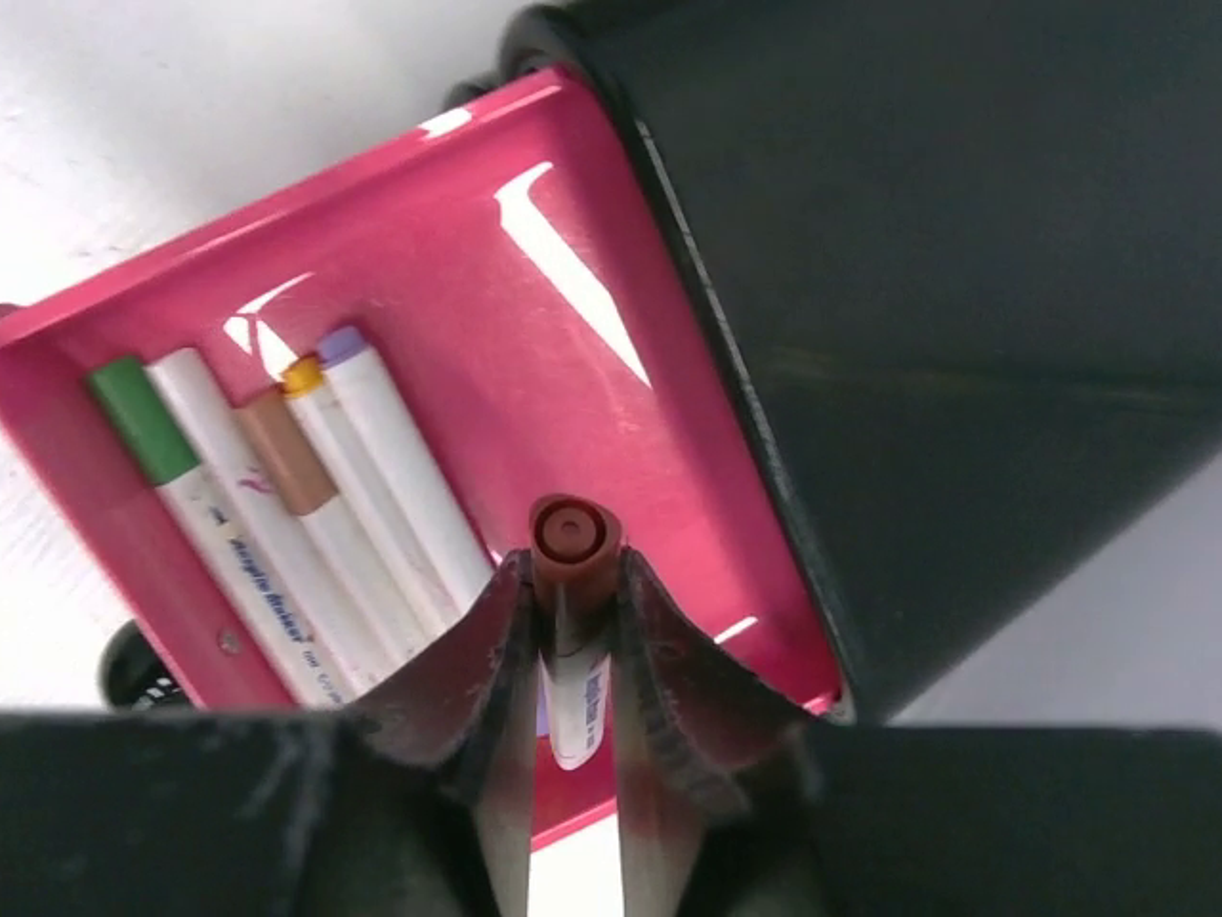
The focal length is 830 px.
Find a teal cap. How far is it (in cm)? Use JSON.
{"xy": [140, 419], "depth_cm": 19.1}
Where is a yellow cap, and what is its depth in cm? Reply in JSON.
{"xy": [304, 377], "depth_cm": 19.6}
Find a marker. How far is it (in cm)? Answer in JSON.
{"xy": [354, 371], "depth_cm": 19.5}
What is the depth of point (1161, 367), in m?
0.219
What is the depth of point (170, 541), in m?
0.194
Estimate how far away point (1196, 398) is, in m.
0.227
